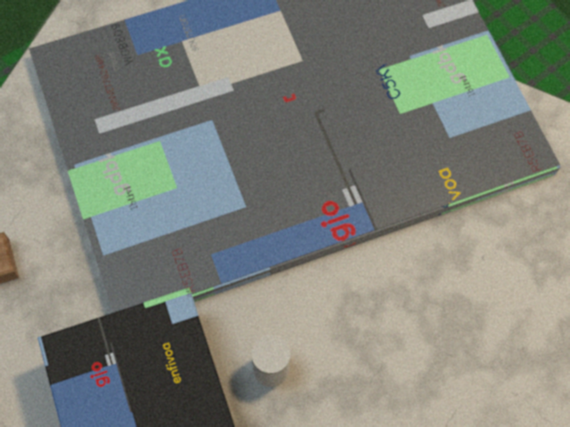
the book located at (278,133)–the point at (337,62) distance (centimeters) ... 5
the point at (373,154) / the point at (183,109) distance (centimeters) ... 10
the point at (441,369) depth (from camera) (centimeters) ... 45
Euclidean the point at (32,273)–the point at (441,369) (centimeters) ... 21
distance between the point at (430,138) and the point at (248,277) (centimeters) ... 12
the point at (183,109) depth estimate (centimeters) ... 49
